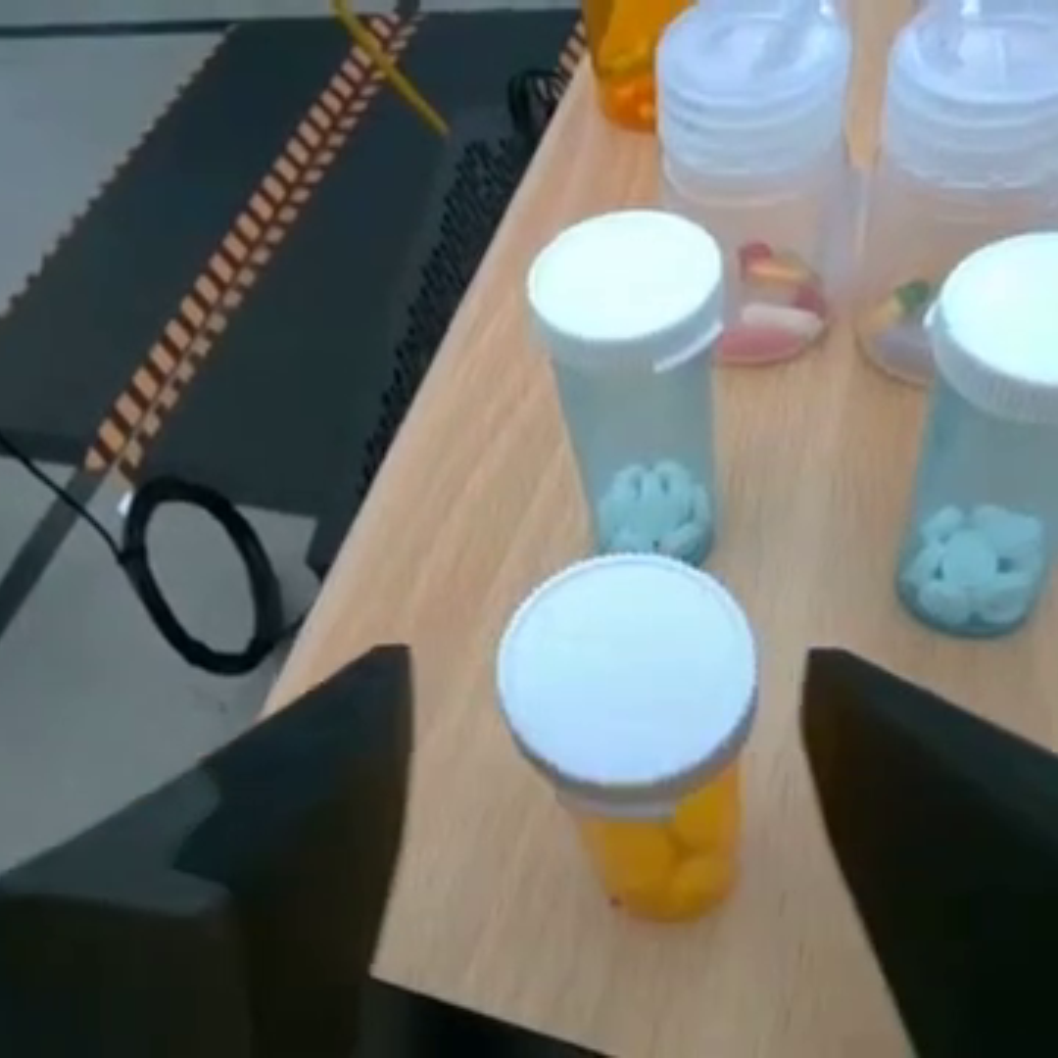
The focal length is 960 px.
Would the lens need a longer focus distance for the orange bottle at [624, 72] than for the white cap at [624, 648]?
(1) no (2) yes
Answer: 2
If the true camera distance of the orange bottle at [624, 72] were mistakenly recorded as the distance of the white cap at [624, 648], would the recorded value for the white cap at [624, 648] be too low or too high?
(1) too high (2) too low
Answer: 1
